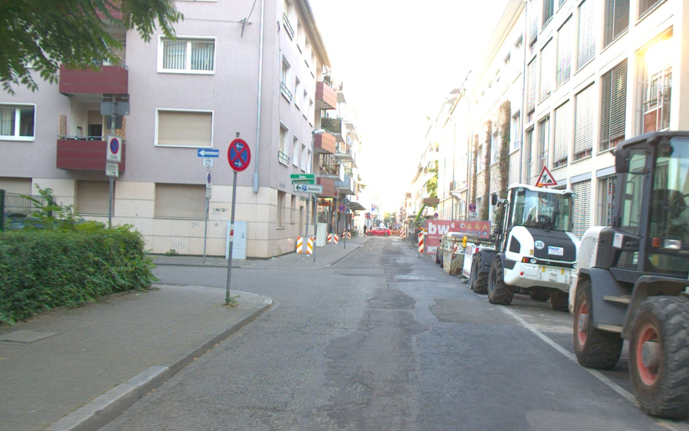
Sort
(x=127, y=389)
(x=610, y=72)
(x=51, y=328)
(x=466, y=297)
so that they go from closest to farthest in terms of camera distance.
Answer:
(x=127, y=389)
(x=51, y=328)
(x=466, y=297)
(x=610, y=72)

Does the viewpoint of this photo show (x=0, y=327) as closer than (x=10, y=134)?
Yes

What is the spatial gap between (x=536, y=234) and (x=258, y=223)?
14632mm

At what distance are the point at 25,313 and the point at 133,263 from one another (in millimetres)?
3926

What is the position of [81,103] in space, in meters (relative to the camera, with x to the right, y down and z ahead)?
(-10.50, -4.26, 27.03)

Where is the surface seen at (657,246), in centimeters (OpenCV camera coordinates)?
(315, 30, 659)

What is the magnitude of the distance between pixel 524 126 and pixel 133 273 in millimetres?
25223

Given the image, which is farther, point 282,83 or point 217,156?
point 282,83

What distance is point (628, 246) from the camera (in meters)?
7.37

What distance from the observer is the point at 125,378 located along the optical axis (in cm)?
683

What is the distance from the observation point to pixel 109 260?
11813mm

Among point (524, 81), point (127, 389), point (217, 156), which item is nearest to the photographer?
point (127, 389)

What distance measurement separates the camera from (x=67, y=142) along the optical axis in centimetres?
2686

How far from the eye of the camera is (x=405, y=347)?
9.23 metres

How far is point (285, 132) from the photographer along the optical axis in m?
29.8

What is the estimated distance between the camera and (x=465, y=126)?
199 feet

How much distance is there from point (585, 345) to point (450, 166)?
221 ft

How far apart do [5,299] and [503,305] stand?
31.0ft

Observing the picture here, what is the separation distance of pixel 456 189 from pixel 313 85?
3088cm

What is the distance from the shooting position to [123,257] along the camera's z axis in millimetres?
12436

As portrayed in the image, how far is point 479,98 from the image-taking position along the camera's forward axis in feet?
173

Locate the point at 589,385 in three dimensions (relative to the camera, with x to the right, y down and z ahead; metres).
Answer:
(2.71, 1.79, 7.26)

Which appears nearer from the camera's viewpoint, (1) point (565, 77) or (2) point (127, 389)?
(2) point (127, 389)
